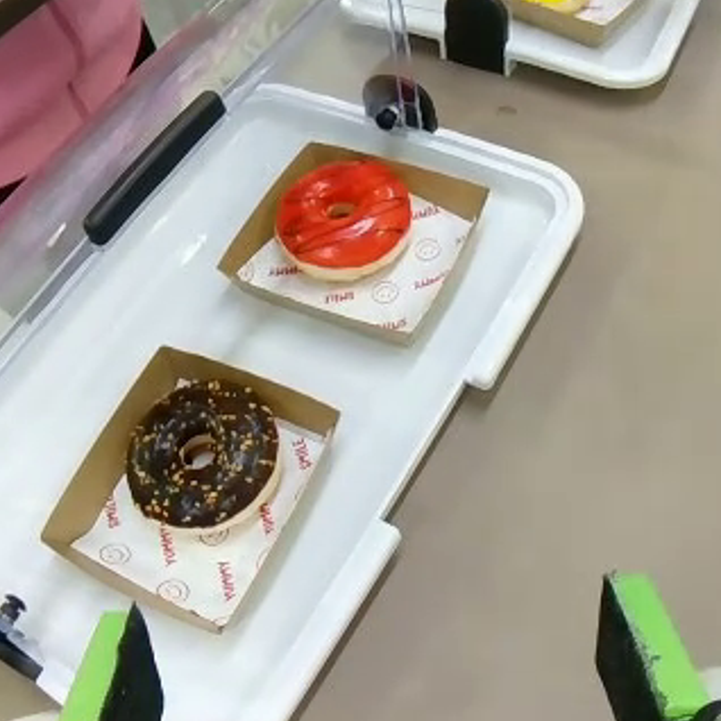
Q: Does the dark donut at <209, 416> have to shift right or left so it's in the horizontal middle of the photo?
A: Right
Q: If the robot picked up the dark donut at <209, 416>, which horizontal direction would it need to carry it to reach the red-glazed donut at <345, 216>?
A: Right
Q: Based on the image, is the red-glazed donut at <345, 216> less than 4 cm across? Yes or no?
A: No
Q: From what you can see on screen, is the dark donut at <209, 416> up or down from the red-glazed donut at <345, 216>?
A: Down
